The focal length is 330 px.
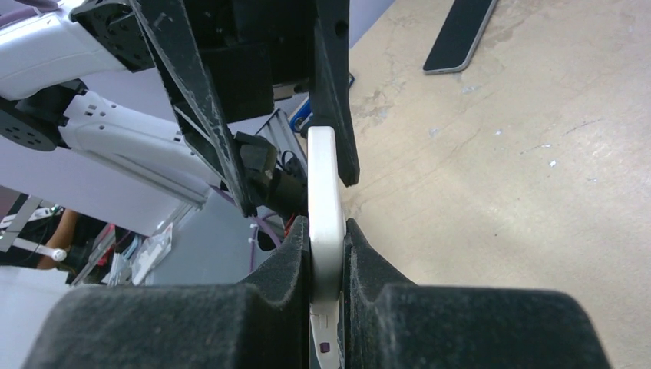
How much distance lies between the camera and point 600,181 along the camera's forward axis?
285 mm

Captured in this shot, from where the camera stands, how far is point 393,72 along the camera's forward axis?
55.1 cm

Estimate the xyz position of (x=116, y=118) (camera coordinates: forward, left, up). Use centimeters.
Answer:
(41.5, 27.1, 9.1)

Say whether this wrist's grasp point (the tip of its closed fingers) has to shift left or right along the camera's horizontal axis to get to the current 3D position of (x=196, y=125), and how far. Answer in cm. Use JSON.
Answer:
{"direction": "left", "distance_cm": 7.4}

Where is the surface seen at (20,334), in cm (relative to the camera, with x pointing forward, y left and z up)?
(174.9, 165.0, -76.1)

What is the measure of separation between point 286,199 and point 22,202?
96.5 cm

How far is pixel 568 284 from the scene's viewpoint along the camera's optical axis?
0.269m

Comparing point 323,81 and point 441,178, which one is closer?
point 323,81

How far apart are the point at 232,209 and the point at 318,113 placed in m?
0.544

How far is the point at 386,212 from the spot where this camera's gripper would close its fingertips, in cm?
29.0

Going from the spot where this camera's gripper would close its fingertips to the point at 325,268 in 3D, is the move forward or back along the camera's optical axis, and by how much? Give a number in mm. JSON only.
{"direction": "back", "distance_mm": 49}

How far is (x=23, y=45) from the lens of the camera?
0.294 metres

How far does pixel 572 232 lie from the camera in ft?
0.928

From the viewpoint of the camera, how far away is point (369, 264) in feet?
0.301

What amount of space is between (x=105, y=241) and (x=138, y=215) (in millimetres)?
629

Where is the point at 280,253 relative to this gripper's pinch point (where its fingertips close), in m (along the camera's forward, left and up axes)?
(-0.050, 0.014, -0.004)

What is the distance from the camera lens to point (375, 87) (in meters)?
0.565

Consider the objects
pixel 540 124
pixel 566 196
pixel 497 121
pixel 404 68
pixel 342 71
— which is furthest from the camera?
pixel 404 68

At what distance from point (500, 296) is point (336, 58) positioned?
160 millimetres

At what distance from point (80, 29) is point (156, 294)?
13.03 inches

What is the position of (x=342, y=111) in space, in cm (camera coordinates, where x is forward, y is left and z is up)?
(17.4, -0.5, 4.1)

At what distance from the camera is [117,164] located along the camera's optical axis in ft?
2.259

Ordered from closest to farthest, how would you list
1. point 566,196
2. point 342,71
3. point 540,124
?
point 342,71
point 566,196
point 540,124

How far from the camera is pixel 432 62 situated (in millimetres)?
485

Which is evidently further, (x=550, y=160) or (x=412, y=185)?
(x=412, y=185)

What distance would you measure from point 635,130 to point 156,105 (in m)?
0.730

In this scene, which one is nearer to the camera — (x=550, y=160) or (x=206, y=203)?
(x=550, y=160)
